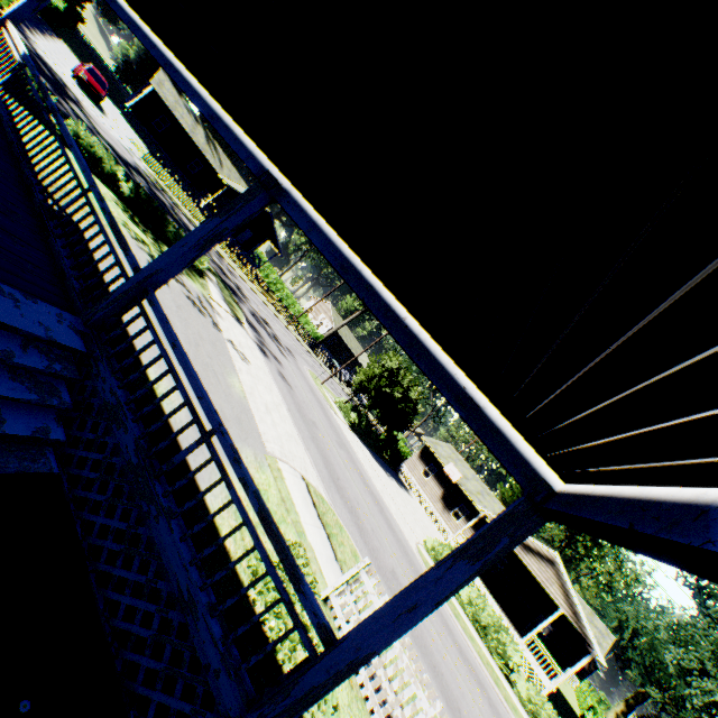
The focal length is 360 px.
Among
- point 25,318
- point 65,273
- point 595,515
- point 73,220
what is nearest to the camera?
point 595,515

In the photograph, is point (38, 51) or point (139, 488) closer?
point (139, 488)

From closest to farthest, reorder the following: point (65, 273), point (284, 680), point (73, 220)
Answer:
1. point (284, 680)
2. point (65, 273)
3. point (73, 220)

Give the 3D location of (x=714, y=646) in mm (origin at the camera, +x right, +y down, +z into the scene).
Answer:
(16088, 13038, 16266)

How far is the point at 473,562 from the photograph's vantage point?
300 centimetres

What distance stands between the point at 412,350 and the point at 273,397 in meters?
11.8

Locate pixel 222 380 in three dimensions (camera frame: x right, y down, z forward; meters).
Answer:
(-4.26, 0.68, 11.22)

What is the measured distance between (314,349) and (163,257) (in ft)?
140

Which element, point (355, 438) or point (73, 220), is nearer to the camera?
point (73, 220)

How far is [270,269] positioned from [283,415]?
164 feet

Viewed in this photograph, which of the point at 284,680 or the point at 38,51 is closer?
the point at 284,680

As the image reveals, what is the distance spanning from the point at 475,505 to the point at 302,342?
25.2m

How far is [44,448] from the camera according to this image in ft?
13.4

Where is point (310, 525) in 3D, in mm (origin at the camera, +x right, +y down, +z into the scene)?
(-1277, 4358, 9391)

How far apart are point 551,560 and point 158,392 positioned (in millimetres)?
28943

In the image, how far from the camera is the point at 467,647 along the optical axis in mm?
15406

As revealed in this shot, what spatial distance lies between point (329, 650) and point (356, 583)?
5.03 m

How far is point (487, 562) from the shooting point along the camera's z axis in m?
2.98

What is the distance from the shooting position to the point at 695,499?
1.40m

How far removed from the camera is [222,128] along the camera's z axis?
571 cm

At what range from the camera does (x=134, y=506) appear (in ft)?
13.0

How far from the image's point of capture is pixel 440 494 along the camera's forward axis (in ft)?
118

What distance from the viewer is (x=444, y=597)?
2969 mm
